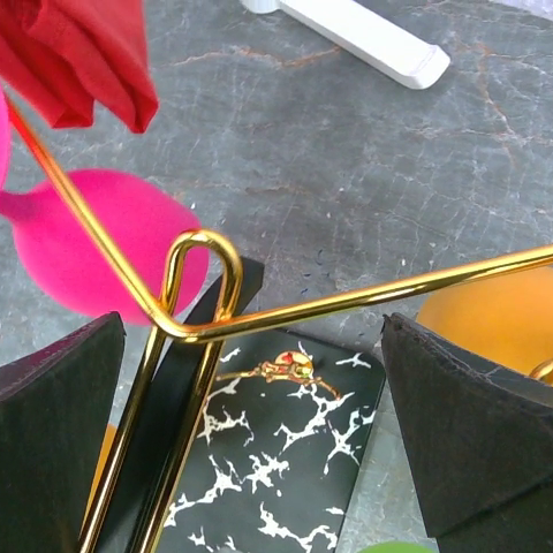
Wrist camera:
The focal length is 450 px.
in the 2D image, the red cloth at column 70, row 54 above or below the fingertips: Above.
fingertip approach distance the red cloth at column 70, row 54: 0.11 m.
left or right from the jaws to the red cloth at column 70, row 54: Left.
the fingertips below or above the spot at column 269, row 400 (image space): Above.
